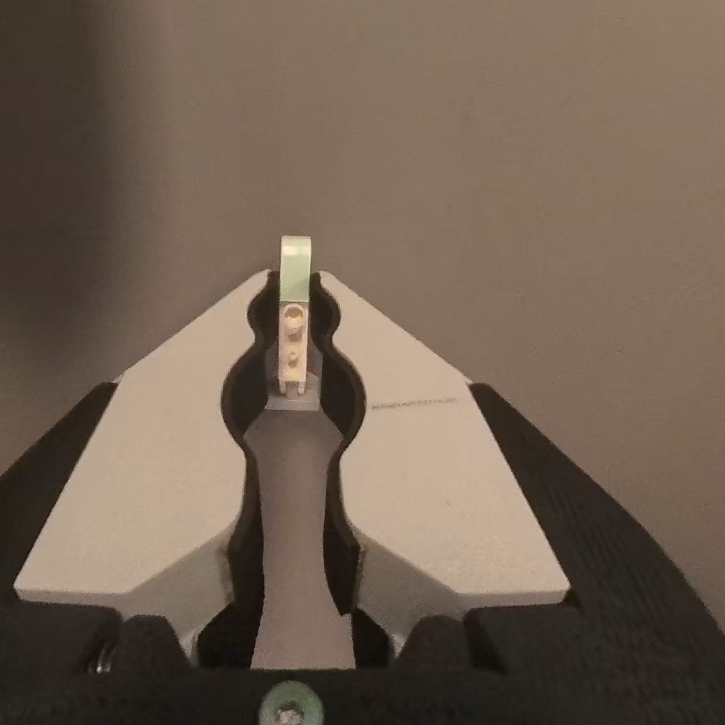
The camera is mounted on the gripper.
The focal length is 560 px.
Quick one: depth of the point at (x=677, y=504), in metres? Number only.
0.201

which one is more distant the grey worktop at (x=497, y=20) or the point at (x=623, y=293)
point at (x=623, y=293)

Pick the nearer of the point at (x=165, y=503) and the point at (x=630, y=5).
point at (x=165, y=503)

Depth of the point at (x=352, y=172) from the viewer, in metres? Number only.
0.160

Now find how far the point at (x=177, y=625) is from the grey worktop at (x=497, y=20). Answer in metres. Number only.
0.158

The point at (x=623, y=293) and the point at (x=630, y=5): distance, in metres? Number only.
0.077

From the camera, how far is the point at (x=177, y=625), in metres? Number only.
0.069

